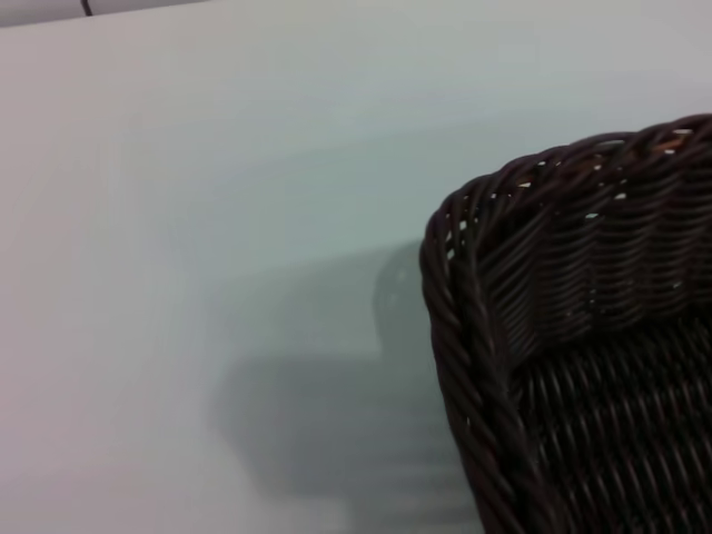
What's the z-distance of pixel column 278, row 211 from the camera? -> 29.8 centimetres
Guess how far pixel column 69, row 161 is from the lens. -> 31.3 centimetres
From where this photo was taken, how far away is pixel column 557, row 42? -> 35.9 centimetres
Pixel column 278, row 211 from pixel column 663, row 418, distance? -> 17.0 centimetres
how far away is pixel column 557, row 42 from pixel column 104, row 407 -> 28.4 centimetres
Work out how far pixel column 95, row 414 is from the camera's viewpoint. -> 24.4 centimetres
